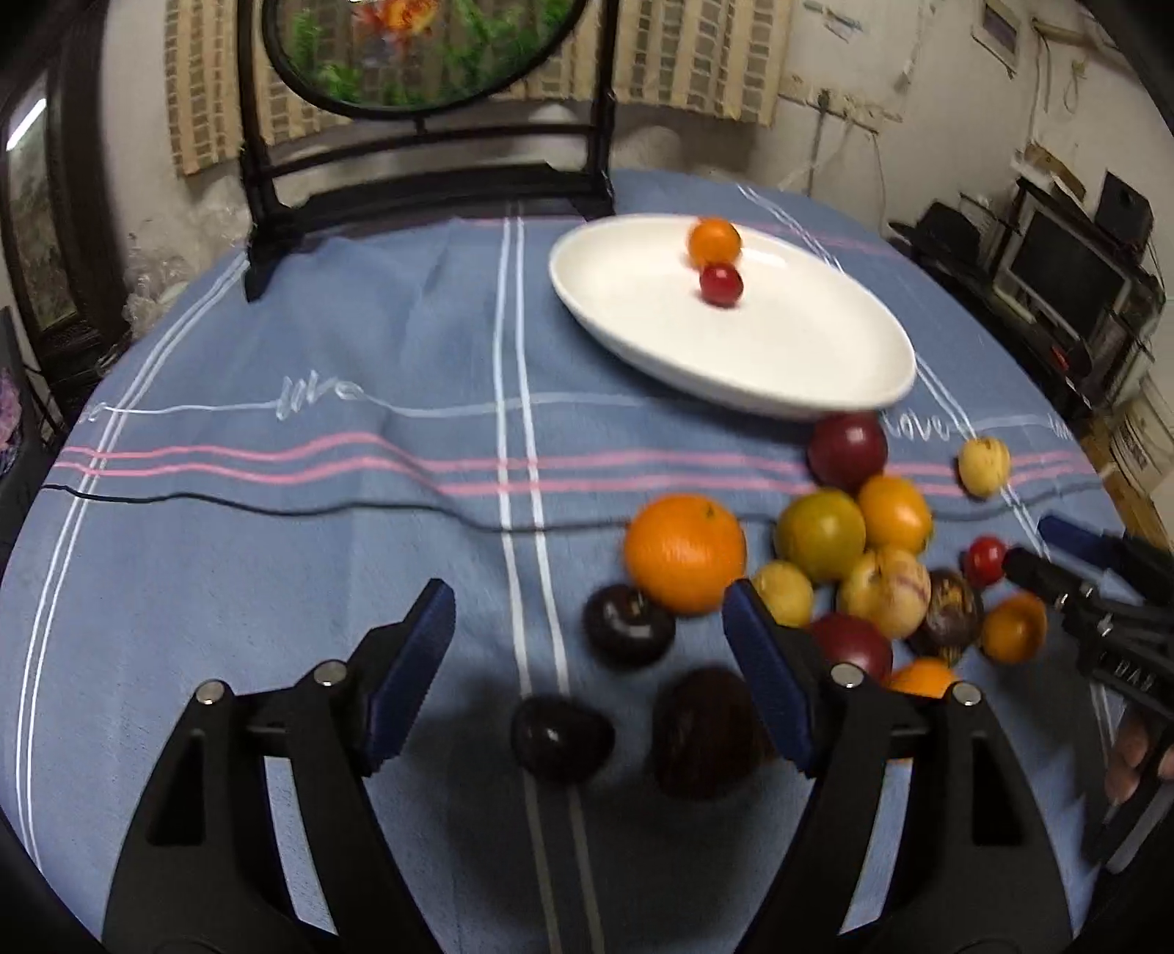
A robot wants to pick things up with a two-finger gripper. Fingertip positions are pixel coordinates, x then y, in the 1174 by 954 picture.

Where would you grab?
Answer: [[475, 724], [643, 758]]

